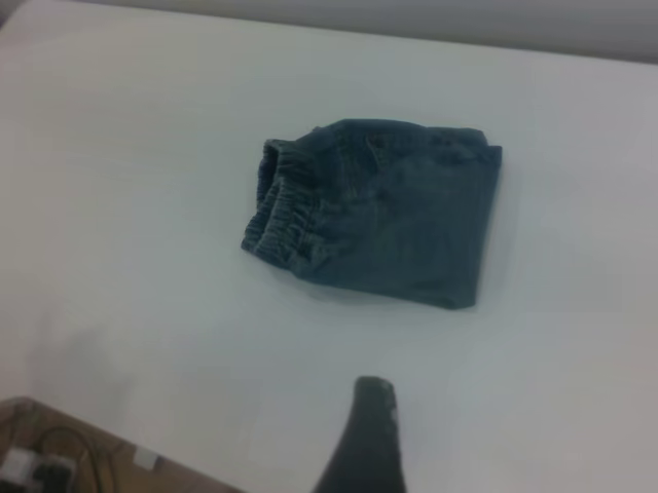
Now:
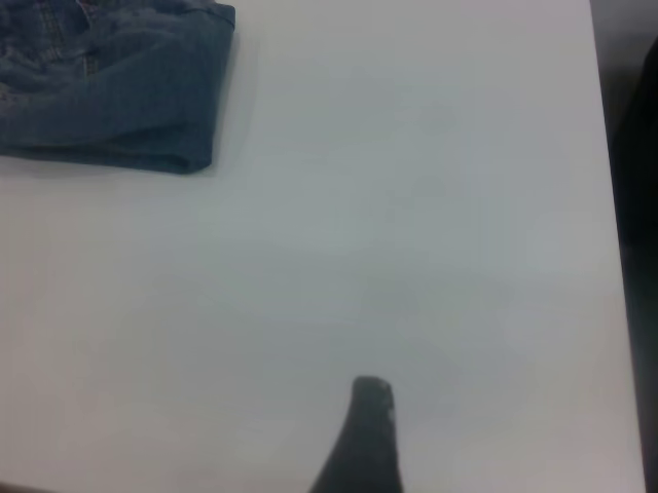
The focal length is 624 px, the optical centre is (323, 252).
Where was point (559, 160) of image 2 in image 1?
out of view
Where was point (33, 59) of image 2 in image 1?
[336, 200]
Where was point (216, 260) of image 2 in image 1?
[475, 396]
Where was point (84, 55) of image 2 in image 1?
[375, 199]
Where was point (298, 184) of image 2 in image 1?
[552, 330]
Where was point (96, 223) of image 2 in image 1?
[379, 347]
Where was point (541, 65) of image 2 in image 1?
out of view
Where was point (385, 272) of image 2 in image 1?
[630, 432]
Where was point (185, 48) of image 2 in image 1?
[458, 200]
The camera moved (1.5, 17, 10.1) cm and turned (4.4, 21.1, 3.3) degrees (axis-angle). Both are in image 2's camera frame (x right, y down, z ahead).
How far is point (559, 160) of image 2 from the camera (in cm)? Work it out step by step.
Same point in image 1: out of view, so can't triangulate
Depth ~ 53.3 cm
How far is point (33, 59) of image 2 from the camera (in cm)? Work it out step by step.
Same point in image 1: (336, 200)
Lens distortion: small
With the camera's turn undone = (336, 200) rotated by (-4.4, -21.1, -3.3) degrees = (96, 253)
Shift in y = 253 - 59 = 194 px
Pixels from centre = 253 - 252 = 1 px
Depth = (focal length * move down - pixels from centre * move ahead) / shift = (624 * 17 - 1 * 10.1) / 194 = (10608 - 10.1) / 194 = 10597.9 / 194 = 54.6 cm
